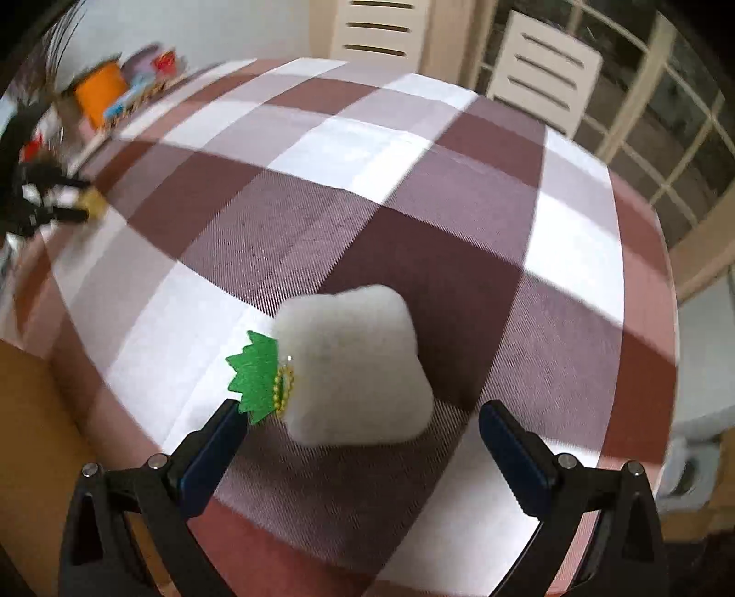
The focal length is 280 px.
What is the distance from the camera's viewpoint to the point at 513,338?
0.135m

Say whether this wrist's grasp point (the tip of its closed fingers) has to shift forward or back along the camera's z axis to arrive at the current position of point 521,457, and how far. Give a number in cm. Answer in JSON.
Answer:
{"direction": "back", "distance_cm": 5.6}

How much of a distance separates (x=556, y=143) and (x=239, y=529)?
0.415m

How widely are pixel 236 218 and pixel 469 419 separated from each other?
18.9 cm

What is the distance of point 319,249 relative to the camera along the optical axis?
0.530 feet

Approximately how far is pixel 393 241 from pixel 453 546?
172 millimetres

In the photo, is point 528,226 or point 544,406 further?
point 528,226

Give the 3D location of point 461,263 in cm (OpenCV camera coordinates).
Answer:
(6.0, -3.0, 15.8)

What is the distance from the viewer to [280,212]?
17.4cm

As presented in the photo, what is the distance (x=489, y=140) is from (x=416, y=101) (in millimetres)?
99

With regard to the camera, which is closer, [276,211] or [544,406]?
[544,406]

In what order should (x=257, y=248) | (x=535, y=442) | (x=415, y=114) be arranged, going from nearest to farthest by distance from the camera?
(x=535, y=442), (x=257, y=248), (x=415, y=114)

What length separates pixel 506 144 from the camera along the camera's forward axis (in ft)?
0.681

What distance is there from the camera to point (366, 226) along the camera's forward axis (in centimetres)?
16.8

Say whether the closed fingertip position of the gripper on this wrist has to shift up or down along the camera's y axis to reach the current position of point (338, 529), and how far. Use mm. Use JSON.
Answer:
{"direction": "down", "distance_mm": 62}

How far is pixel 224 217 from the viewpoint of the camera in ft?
0.572

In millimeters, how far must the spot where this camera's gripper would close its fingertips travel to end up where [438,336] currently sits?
47

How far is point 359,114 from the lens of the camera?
0.750 ft

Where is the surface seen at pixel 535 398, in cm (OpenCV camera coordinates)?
(9.0, 4.4, 11.9)

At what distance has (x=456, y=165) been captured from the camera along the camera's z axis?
0.197 meters

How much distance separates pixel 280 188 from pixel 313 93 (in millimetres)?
184

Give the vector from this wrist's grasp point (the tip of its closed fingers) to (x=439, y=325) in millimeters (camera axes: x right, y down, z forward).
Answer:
(40, -30, 13)

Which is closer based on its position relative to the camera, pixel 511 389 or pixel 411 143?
pixel 511 389

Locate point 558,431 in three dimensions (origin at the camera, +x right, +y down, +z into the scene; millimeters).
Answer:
(101, 61, 108)

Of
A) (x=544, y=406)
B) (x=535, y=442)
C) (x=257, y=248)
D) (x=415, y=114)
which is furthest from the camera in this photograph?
(x=415, y=114)

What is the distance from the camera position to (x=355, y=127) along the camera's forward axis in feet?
0.710

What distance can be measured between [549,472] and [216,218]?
229 mm
